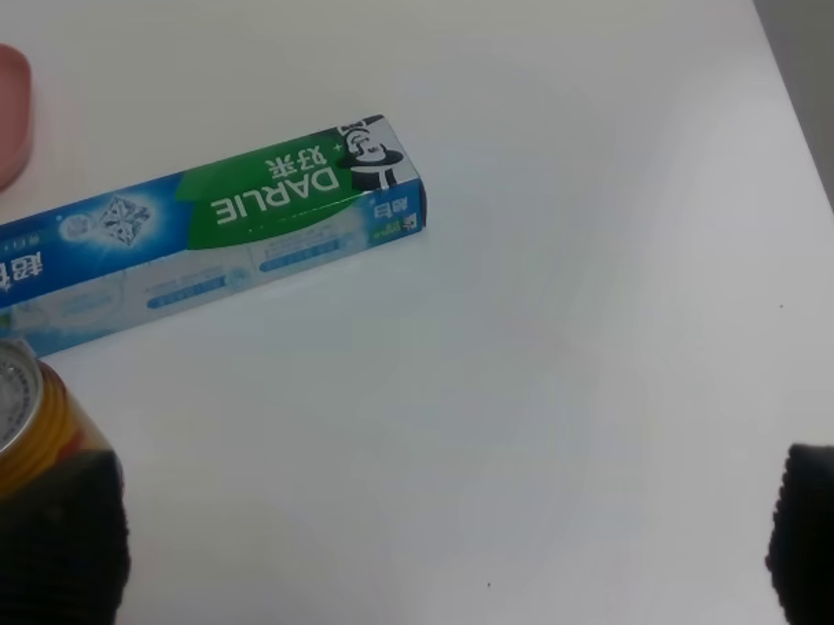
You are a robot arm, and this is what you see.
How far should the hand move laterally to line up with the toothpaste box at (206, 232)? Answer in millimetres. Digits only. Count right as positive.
-114
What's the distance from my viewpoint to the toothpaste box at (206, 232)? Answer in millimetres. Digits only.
429
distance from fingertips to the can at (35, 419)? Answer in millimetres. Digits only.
253
